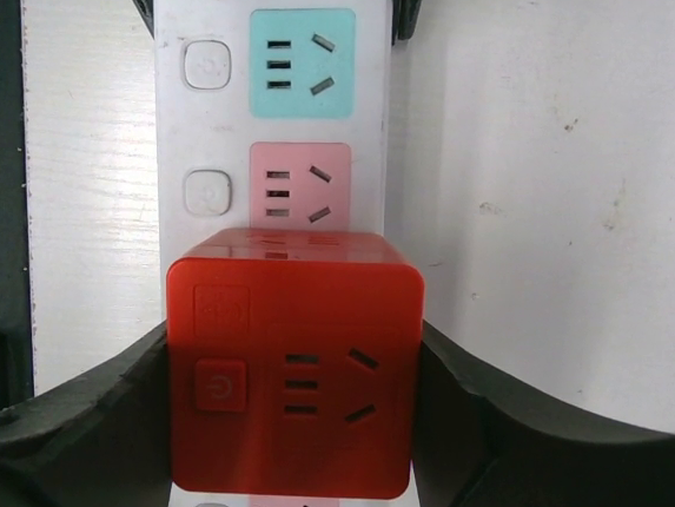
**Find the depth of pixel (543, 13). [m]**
roughly 0.194 m

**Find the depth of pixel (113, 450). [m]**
roughly 0.083 m

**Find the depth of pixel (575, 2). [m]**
roughly 0.194 m

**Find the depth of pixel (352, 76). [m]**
roughly 0.165 m

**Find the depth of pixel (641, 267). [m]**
roughly 0.210 m

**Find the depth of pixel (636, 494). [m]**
roughly 0.051 m

